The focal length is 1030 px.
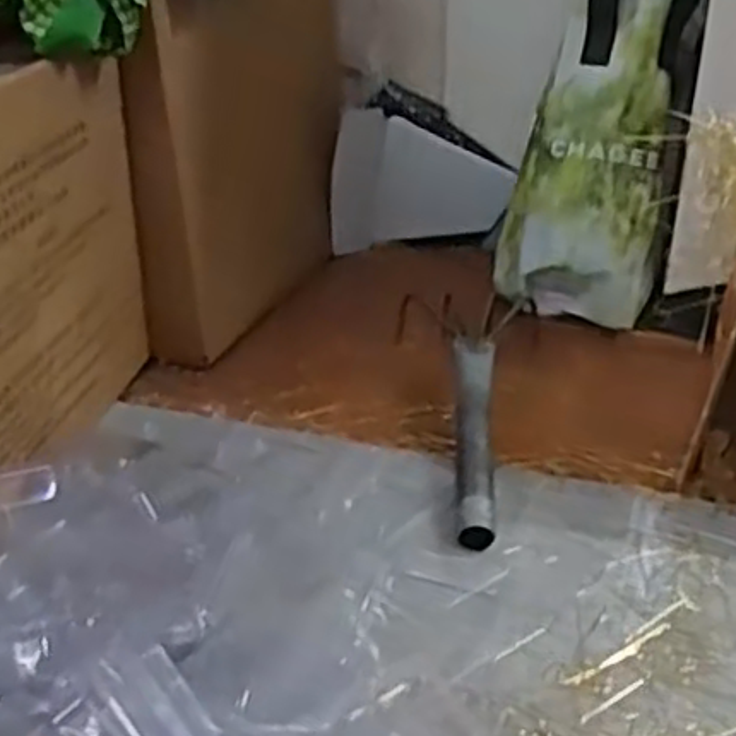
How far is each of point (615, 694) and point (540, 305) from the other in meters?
0.463

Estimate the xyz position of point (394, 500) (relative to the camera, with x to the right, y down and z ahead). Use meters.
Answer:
(0.018, 0.093, 0.717)

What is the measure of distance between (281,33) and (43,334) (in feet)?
1.255

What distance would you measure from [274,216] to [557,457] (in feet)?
1.202

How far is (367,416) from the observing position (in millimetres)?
810

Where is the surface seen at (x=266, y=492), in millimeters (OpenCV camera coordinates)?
(-69, 85, 694)

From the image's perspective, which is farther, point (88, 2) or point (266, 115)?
point (266, 115)

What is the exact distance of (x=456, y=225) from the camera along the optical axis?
1.104 metres

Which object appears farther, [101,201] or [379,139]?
[379,139]

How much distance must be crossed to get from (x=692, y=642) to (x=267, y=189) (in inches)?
21.75

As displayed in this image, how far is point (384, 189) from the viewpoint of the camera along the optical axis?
107.1cm

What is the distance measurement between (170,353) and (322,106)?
0.316 meters

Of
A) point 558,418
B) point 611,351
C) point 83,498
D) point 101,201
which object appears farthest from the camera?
point 611,351

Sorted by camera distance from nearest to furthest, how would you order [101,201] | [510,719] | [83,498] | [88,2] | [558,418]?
[510,719] → [83,498] → [88,2] → [101,201] → [558,418]

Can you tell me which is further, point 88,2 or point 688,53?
point 688,53

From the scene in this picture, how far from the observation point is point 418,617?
23.36 inches

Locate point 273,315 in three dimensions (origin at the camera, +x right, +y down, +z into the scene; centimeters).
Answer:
(-9.2, -5.0, 98.6)

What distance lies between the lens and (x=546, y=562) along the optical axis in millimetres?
646

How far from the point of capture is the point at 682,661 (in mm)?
580

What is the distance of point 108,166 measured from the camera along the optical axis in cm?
76.2

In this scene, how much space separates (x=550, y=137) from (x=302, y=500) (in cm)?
41.0

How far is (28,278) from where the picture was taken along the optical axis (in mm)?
669

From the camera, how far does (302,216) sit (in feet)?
3.344
